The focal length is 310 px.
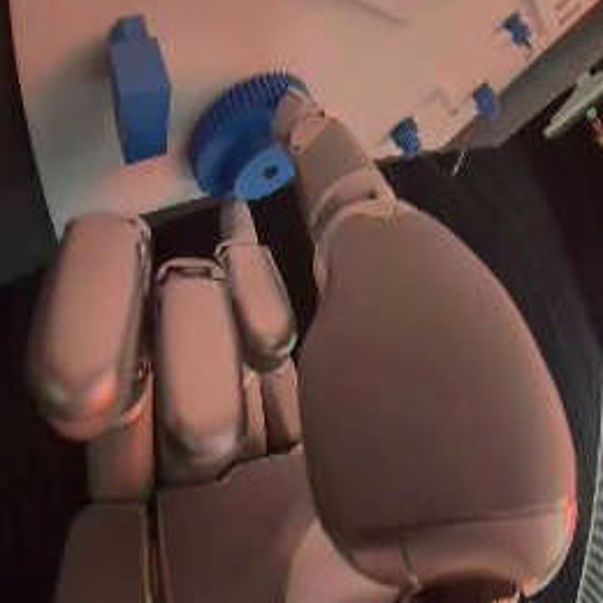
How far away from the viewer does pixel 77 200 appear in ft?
0.351

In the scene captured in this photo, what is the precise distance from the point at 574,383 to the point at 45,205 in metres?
1.872

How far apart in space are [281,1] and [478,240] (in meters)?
1.142

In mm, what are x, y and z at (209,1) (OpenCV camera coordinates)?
(-27, -66, 69)

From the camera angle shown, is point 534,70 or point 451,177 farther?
point 451,177

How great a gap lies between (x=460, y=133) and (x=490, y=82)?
0.314 feet

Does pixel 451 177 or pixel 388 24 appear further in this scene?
pixel 451 177

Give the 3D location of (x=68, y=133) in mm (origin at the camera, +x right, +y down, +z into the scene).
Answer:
(-75, -41, 78)

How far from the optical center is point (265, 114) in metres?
0.110

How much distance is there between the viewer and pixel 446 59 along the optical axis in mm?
158

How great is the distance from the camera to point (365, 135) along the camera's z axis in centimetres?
20.0

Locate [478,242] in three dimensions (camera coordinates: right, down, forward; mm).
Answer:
(640, -163, 1010)

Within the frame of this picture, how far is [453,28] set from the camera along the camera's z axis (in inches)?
5.19

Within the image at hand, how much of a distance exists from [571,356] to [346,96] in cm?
181.5

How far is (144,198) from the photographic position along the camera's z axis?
135 millimetres

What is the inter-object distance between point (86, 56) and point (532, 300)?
1.519 metres

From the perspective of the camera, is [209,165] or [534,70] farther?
[534,70]

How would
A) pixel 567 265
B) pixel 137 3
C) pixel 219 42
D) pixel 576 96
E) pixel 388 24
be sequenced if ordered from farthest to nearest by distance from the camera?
pixel 567 265
pixel 576 96
pixel 388 24
pixel 219 42
pixel 137 3

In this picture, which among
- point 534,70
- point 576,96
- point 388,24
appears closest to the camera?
point 388,24

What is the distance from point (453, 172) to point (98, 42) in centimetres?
122.8

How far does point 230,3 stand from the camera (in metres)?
0.073

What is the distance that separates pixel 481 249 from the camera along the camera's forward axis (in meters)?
1.001

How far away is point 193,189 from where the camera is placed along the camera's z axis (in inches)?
5.96
